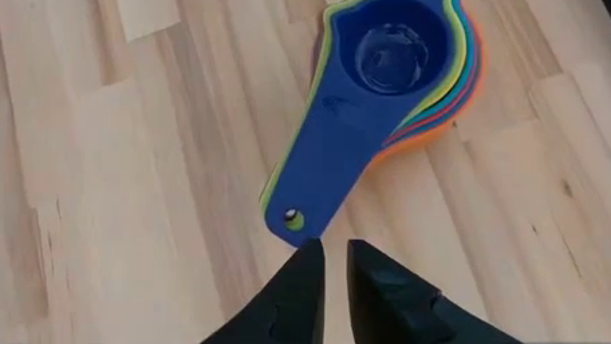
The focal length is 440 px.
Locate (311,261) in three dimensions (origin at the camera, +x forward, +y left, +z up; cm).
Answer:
(9.0, -0.1, -1.9)

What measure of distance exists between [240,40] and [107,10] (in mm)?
103

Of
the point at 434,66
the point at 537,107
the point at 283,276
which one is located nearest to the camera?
the point at 283,276

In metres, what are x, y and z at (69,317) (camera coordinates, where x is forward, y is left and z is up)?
(0.267, 0.149, -0.092)

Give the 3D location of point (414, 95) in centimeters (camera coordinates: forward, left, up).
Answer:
(19.4, -4.8, 3.4)

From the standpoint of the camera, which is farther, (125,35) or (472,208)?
(125,35)

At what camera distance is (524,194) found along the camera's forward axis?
24.9 cm

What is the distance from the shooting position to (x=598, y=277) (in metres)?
0.235

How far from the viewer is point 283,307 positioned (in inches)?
2.70

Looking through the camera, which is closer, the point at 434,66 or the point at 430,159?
the point at 434,66

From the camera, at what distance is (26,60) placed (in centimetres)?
30.9

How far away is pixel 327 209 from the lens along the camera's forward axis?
0.197 metres

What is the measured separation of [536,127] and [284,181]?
0.514 feet

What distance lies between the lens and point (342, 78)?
0.200 m

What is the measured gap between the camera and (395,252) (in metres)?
0.251

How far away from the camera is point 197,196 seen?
27.2 centimetres

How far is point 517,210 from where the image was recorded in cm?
24.8

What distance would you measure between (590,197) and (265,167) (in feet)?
0.613

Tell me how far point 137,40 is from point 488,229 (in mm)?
258

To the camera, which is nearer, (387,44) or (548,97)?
(387,44)

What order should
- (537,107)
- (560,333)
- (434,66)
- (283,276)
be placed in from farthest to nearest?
1. (537,107)
2. (560,333)
3. (434,66)
4. (283,276)

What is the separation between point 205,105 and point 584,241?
0.238 m

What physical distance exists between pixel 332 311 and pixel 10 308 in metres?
0.208
